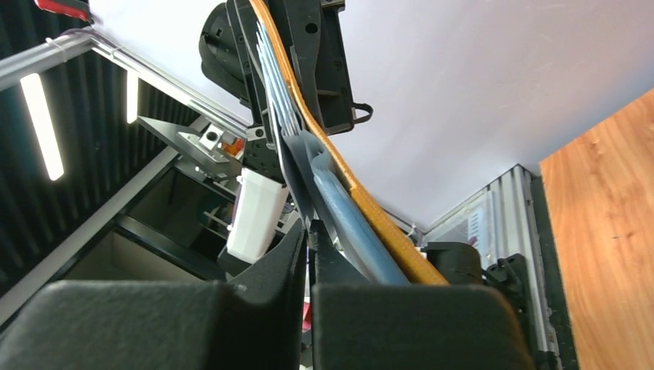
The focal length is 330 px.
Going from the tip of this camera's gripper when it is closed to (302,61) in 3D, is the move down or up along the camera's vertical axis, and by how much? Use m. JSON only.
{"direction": "up", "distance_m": 0.087}

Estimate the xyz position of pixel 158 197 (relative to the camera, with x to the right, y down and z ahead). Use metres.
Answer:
(-2.240, 0.199, 4.474)

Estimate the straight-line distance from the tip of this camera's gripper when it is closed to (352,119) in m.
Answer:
0.101

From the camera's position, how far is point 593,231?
42.1 centimetres

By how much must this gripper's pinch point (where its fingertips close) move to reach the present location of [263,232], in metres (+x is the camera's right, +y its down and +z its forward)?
(-0.074, 0.046, 0.290)

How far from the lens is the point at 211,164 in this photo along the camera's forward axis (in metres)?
0.726

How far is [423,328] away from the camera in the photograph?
3.1 centimetres

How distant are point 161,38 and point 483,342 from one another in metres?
0.821

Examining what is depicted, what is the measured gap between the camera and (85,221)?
3.603 metres

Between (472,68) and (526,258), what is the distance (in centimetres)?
31.6

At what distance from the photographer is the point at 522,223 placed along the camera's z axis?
0.544 meters

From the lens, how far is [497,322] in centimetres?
3.1

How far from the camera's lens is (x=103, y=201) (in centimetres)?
377.8

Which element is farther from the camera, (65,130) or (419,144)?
(65,130)

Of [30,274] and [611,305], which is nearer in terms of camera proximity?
[611,305]

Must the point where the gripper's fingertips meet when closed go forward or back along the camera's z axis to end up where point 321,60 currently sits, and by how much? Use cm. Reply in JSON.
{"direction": "forward", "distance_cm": 6.5}

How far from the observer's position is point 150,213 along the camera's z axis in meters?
4.273

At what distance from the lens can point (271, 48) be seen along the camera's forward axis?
18.4 cm

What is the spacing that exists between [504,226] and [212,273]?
4006 millimetres

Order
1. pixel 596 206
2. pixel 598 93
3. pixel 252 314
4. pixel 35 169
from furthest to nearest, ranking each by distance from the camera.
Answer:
pixel 35 169
pixel 598 93
pixel 596 206
pixel 252 314

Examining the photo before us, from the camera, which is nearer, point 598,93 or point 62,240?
point 598,93

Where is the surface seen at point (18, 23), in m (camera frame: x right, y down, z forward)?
(-1.924, -1.007, 2.082)

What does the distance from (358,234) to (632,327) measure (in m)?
0.394

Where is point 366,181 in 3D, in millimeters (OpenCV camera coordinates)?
(103, -4, 799)

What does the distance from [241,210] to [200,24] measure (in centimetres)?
43.1

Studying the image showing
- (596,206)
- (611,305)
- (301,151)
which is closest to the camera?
(301,151)

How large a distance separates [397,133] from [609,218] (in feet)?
1.220
